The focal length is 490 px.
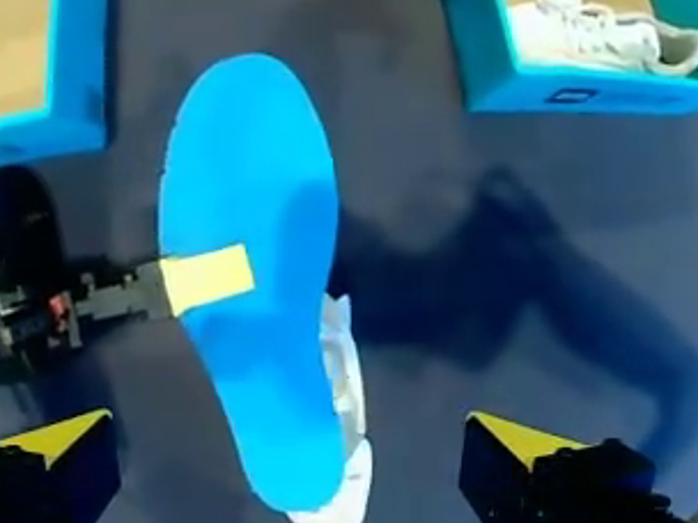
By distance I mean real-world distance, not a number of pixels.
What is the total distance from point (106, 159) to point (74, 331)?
13.37 inches

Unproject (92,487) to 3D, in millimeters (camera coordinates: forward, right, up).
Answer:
(81, -51, -47)

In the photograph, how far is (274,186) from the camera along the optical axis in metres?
0.228

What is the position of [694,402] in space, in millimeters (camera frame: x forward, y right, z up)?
(588, 543, -219)

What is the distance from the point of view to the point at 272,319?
23.1cm

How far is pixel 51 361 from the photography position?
205mm

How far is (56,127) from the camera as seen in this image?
37.3 cm

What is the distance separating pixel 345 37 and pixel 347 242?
0.761 ft

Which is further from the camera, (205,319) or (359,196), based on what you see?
(359,196)

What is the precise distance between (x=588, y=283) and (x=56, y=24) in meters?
0.643

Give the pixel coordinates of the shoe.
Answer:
(340, 404)

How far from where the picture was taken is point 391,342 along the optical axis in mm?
523

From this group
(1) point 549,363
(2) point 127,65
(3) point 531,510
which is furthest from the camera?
(1) point 549,363

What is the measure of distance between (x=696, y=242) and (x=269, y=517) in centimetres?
68.7

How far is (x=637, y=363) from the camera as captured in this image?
567mm

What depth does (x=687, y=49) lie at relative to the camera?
442mm

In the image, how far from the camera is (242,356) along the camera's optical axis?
0.767 feet

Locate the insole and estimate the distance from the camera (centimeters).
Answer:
(265,274), 22.8 centimeters

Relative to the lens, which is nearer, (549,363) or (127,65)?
(127,65)
